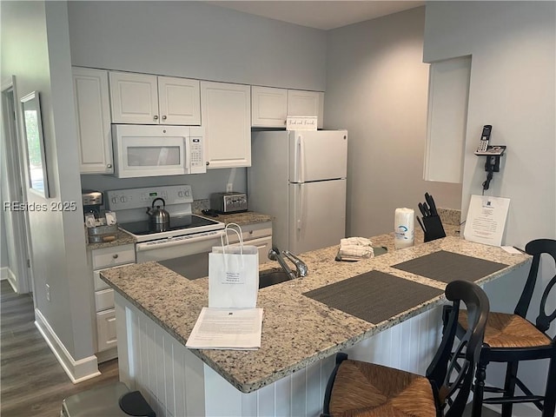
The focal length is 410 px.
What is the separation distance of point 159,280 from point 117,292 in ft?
0.59

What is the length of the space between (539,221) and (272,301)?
5.20 ft

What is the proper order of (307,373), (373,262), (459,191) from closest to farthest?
(307,373) < (373,262) < (459,191)

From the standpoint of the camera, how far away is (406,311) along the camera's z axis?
1445 millimetres

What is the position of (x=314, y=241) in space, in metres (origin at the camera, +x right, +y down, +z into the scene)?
(0.34, 0.31, 3.86)

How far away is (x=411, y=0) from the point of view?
323 centimetres

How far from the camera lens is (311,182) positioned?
3742mm

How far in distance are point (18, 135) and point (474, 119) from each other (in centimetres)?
341

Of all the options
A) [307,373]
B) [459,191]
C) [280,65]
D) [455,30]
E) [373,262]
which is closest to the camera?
[307,373]

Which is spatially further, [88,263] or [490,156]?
[88,263]

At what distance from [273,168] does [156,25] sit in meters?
1.52

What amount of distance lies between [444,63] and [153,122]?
6.95ft

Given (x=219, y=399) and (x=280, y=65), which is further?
(x=280, y=65)

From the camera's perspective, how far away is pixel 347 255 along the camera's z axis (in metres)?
2.20

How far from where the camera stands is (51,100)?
247cm

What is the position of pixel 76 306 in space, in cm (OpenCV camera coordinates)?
(-133, 64, 273)

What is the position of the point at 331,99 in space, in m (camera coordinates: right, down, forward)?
(0.55, -1.12, 4.28)

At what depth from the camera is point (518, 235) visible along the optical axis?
2.29m

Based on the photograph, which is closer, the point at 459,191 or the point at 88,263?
the point at 88,263

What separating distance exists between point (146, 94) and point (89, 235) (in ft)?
3.76

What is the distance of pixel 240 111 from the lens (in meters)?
3.70

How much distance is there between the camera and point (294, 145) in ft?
11.8

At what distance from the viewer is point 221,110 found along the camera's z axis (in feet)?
11.8
